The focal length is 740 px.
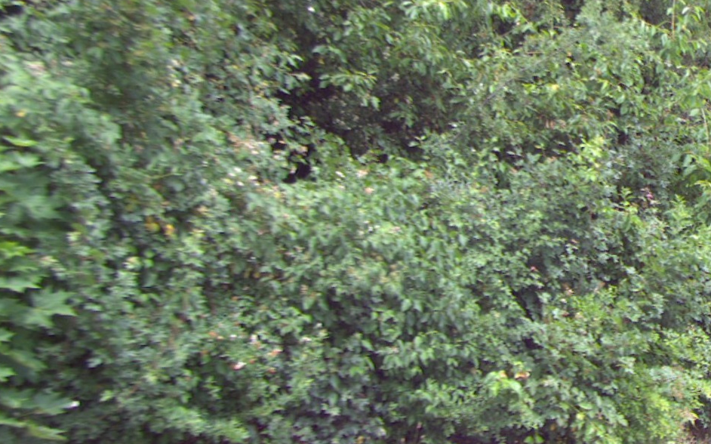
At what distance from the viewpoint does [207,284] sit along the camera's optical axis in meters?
3.96

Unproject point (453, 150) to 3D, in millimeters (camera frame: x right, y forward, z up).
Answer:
(667, 5031, 461)

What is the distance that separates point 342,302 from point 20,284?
57.2 inches

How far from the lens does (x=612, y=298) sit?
4.78 metres

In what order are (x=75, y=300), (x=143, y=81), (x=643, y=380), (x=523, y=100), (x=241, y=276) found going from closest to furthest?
(x=75, y=300) < (x=143, y=81) < (x=241, y=276) < (x=643, y=380) < (x=523, y=100)

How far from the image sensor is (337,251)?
3851 millimetres

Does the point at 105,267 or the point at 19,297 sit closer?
the point at 19,297

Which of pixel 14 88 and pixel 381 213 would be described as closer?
pixel 14 88

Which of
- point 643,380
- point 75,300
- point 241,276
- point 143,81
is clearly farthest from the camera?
point 643,380

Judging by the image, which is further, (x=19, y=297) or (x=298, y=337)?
(x=298, y=337)

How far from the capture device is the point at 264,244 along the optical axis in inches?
157

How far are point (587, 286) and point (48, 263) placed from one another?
3028 millimetres

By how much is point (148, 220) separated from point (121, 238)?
15cm

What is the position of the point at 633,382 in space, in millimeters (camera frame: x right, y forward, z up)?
(1727, 4369, -957)

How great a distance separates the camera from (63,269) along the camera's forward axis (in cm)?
339

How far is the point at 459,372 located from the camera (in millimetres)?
4308

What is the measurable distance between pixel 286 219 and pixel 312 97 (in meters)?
2.23

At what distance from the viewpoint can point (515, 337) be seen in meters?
4.63

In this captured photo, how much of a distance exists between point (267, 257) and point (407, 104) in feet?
6.63

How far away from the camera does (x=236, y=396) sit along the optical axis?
3919 mm

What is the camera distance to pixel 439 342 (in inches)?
161

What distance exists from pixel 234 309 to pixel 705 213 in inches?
119

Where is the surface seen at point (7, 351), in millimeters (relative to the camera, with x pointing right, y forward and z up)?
(-1397, 3355, -521)
